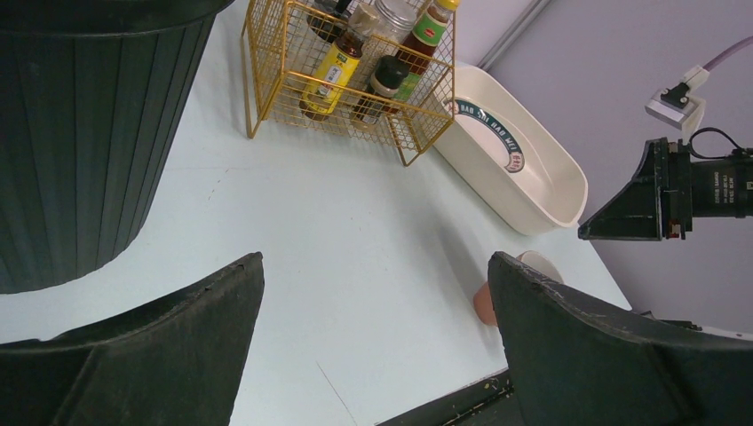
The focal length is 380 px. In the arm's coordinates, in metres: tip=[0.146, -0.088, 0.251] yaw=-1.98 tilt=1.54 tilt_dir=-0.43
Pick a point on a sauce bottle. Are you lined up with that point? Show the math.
Sauce bottle: pixel (320, 97)
Spot straight below the gripper: (230, 394)
Offset right in the image ~ 0.017 m
Offset up in the image ~ 0.335 m
Image right, in the arm's axes = (cos(yaw), sin(yaw)) = (cos(-1.98), sin(-1.98)) = (-0.398, -0.917)
Image up, in the arm's axes = (-sin(yaw), cos(yaw)) = (0.917, -0.398)
Move = offset right * image right + offset up * image up = 0.017 * (-0.398, -0.917) + 0.335 * (0.917, -0.398) = (0.300, -0.149) m
Target = tip + move = (0.146, -0.088) + (0.300, -0.149) = (0.446, -0.237) m
Distance to move = sqrt(0.300**2 + (-0.149)**2) = 0.335 m
Lined up (within 0.02 m)? 0.335 >= 0.02, so no
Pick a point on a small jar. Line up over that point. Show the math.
Small jar: pixel (391, 73)
Spot straight below the gripper: (230, 394)
Offset right in the image ~ 0.088 m
Offset up in the image ~ 0.366 m
Image right, in the arm's axes = (cos(yaw), sin(yaw)) = (cos(-1.98), sin(-1.98)) = (-0.398, -0.917)
Image up, in the arm's axes = (-sin(yaw), cos(yaw)) = (0.917, -0.398)
Move = offset right * image right + offset up * image up = 0.088 * (-0.398, -0.917) + 0.366 * (0.917, -0.398) = (0.301, -0.226) m
Target = tip + move = (0.146, -0.088) + (0.301, -0.226) = (0.447, -0.314) m
Distance to move = sqrt(0.301**2 + (-0.226)**2) = 0.376 m
Already lined up (within 0.02 m)? 0.376 >= 0.02, so no
